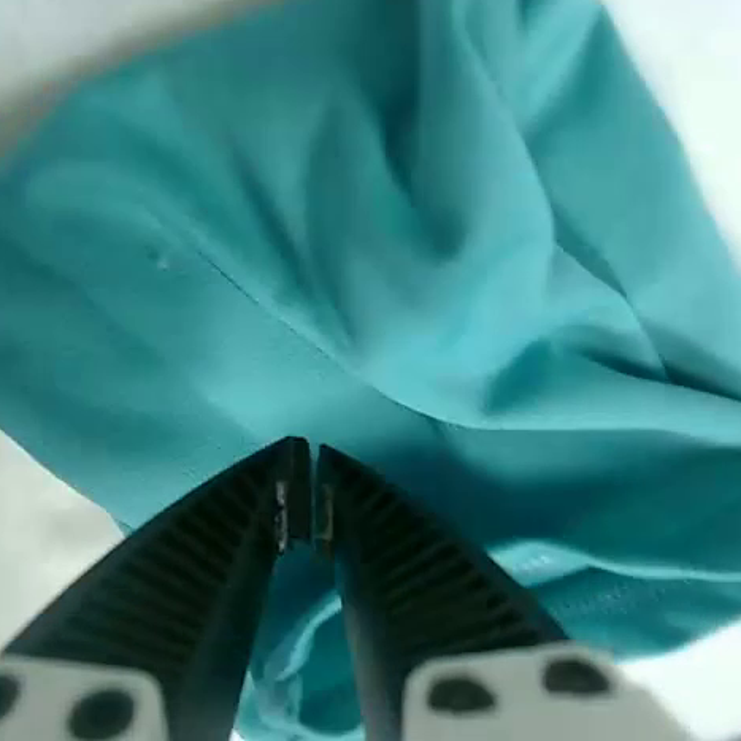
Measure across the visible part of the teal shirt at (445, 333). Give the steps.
Physical span ≈ 14.7 cm
Edges: (112, 516), (700, 193)
Span in the image = √((700 - 112)² + (516 - 193)²) = 671 px
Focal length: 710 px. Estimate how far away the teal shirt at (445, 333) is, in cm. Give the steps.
Distance from the camera = focal length · physical span / span in the image = 710 · 14.7 / 671 = 15.6 cm
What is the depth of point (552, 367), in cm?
15.8
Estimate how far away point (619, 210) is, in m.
0.151
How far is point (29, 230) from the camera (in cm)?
15.0
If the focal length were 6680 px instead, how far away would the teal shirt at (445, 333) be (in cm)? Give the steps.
Distance from the camera = focal length · physical span / span in the image = 6680 · 14.7 / 671 = 146.3 cm
